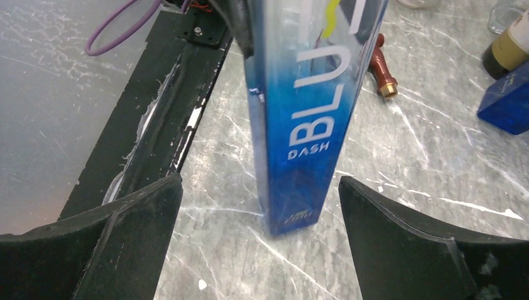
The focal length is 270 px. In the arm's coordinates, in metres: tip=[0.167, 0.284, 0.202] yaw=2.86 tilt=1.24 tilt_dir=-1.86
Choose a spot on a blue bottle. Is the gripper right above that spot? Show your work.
Blue bottle: at (504, 107)
Going straight down, the gripper lands at: (263, 221)
Gap right in the image ≈ 0.313 m
Gap up in the image ≈ 0.137 m
Image right, in the arm's axes = (cos(yaw), sin(yaw)) = (cos(2.86), sin(2.86)) = (-0.961, 0.278)
Image up, in the arm's axes = (-sin(yaw), cos(yaw)) = (-0.278, -0.961)
Move = gap right × image right + gap up × image up = 0.313 × (-0.961, 0.278) + 0.137 × (-0.278, -0.961) = (-0.339, -0.045) m
Goal = tip + move = (0.167, 0.284) + (-0.339, -0.045) = (-0.172, 0.239) m
Length of the move = √((-0.339)² + (-0.045)²) = 0.342 m
Lined up (within 0.02 m)? 0.342 ≥ 0.02, so no
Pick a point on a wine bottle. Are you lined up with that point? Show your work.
Wine bottle: at (506, 54)
Going straight down, the gripper lands at: (263, 221)
Gap right in the image ≈ 0.337 m
Gap up in the image ≈ 0.218 m
Image right, in the arm's axes = (cos(yaw), sin(yaw)) = (cos(2.86), sin(2.86)) = (-0.961, 0.278)
Image up, in the arm's axes = (-sin(yaw), cos(yaw)) = (-0.278, -0.961)
Move = gap right × image right + gap up × image up = 0.337 × (-0.961, 0.278) + 0.218 × (-0.278, -0.961) = (-0.384, -0.116) m
Goal = tip + move = (0.167, 0.284) + (-0.384, -0.116) = (-0.217, 0.168) m
Length of the move = √((-0.384)² + (-0.116)²) = 0.401 m
Lined up (within 0.02 m)? 0.401 ≥ 0.02, so no
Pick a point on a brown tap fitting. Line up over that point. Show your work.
Brown tap fitting: at (386, 82)
Going straight down, the gripper lands at: (263, 221)
Gap right in the image ≈ 0.169 m
Gap up in the image ≈ 0.182 m
Image right, in the arm's axes = (cos(yaw), sin(yaw)) = (cos(2.86), sin(2.86)) = (-0.961, 0.278)
Image up, in the arm's axes = (-sin(yaw), cos(yaw)) = (-0.278, -0.961)
Move = gap right × image right + gap up × image up = 0.169 × (-0.961, 0.278) + 0.182 × (-0.278, -0.961) = (-0.213, -0.128) m
Goal = tip + move = (0.167, 0.284) + (-0.213, -0.128) = (-0.046, 0.156) m
Length of the move = √((-0.213)² + (-0.128)²) = 0.249 m
Already lined up (within 0.02 m)? 0.249 ≥ 0.02, so no
